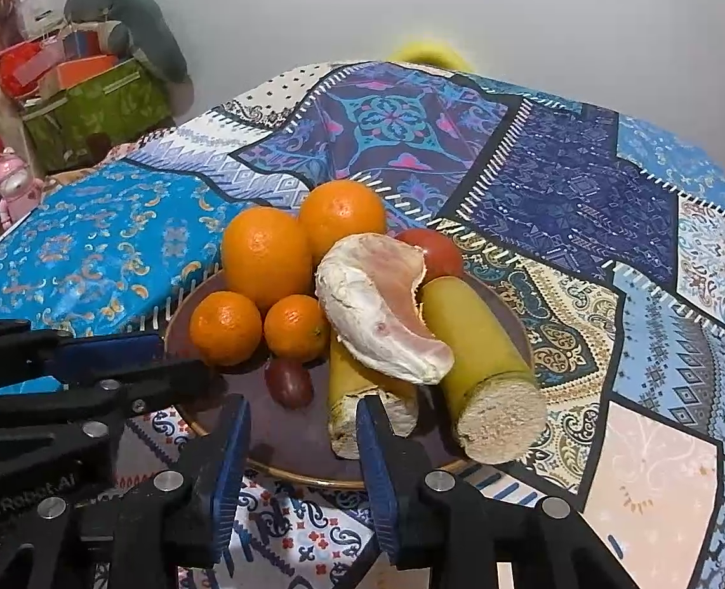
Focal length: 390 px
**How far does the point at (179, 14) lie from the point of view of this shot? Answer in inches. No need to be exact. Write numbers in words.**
Forty-one inches

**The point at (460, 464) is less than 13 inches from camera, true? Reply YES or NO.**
YES

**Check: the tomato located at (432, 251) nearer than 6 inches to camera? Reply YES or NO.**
NO

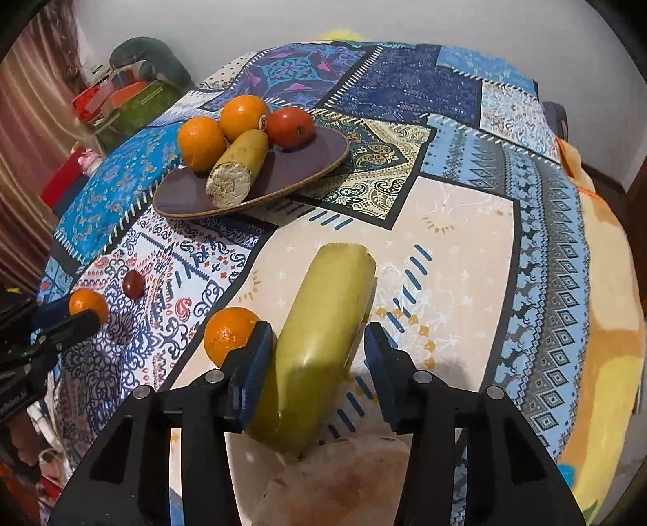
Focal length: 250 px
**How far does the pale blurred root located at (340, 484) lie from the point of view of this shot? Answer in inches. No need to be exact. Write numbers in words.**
Three inches

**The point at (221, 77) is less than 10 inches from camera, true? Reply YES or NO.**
NO

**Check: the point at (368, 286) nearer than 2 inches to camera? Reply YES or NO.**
NO

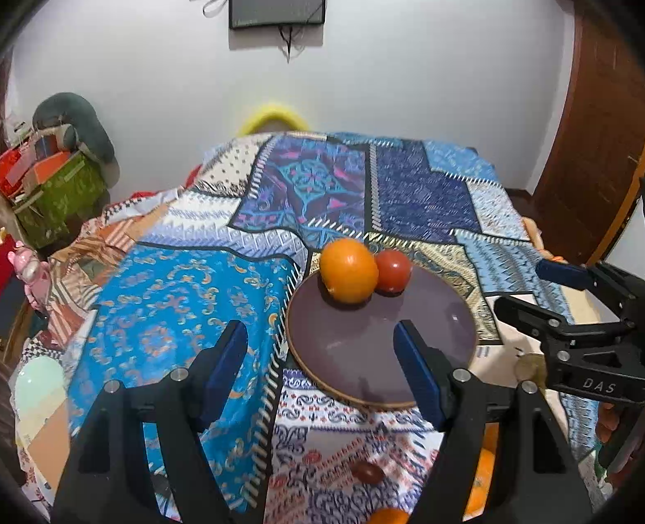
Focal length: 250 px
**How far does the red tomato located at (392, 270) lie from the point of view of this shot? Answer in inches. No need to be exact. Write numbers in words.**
Eleven inches

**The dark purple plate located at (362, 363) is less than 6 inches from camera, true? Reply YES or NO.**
NO

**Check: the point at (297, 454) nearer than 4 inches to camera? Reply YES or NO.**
NO

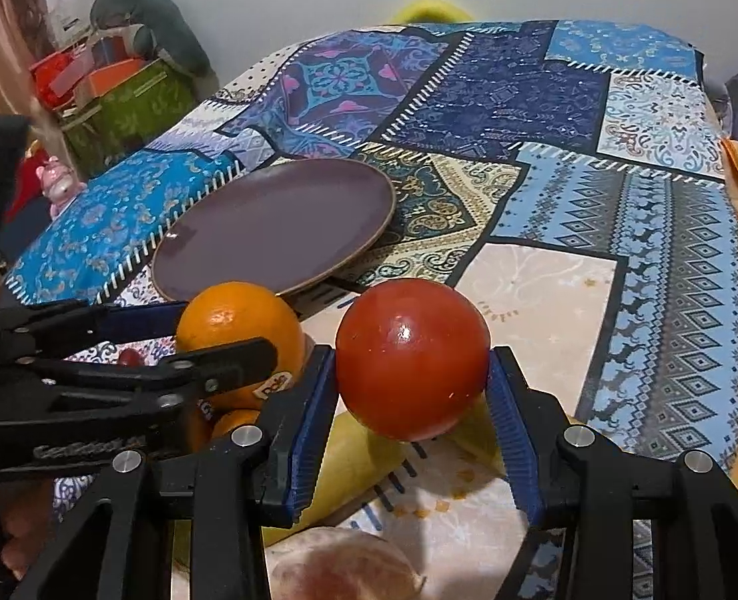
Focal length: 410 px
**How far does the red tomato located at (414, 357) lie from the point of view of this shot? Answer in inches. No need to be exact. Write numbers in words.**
Four inches

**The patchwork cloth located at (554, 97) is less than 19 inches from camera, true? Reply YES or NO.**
YES

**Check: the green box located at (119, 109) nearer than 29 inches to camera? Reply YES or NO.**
NO

